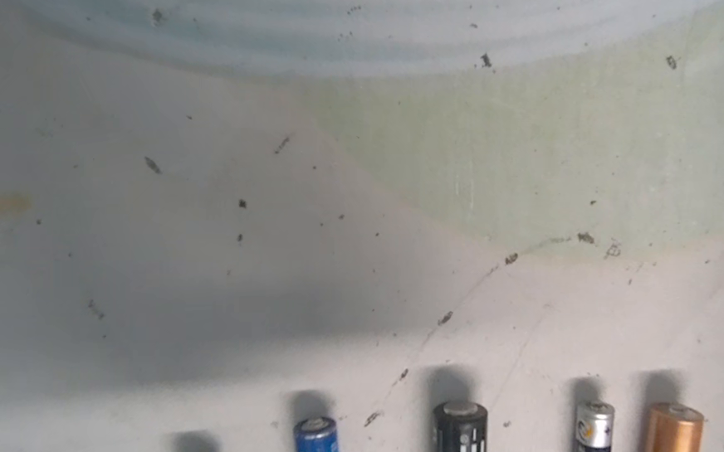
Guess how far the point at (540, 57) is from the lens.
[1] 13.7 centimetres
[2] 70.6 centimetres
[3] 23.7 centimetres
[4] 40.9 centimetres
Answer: 1
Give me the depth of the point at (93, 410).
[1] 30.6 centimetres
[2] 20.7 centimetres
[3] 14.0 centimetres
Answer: 3
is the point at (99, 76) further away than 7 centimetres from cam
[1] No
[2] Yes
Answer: 2
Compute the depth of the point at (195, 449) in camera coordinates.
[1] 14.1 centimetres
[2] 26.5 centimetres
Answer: 1
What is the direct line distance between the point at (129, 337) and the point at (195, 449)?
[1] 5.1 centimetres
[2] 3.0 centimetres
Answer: 2
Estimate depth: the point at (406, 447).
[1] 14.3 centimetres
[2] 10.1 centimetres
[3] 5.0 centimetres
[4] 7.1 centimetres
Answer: 1
